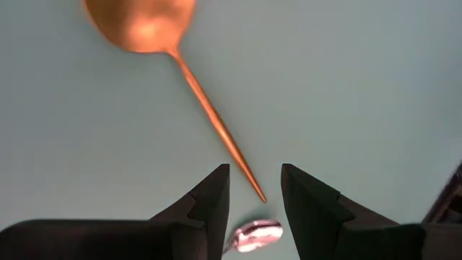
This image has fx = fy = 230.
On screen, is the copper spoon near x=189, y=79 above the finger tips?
Yes.
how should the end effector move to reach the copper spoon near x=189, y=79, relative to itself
36 mm left / 38 mm up / 42 mm forward.
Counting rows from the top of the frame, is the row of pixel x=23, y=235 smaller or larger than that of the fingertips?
Larger.
